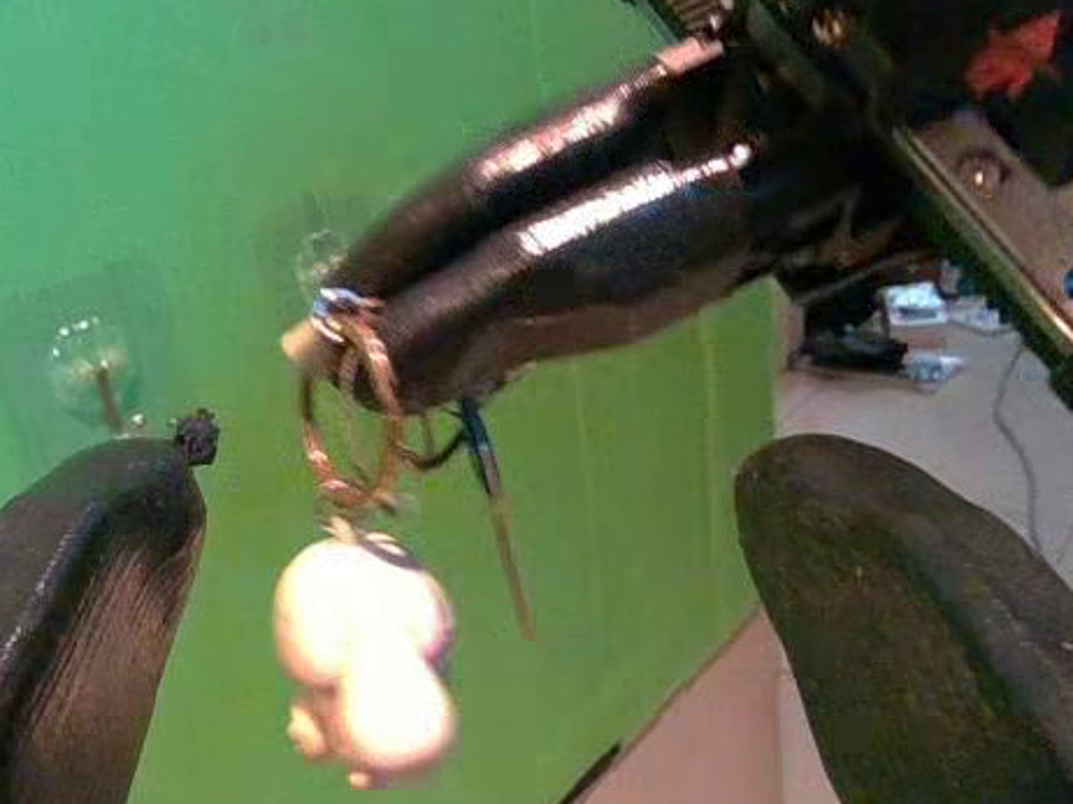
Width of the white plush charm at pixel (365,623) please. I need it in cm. roughly 2.5 cm
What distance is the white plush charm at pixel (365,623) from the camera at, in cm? Somewhere near 13.7 cm.
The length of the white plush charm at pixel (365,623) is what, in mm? About 36 mm, I think.
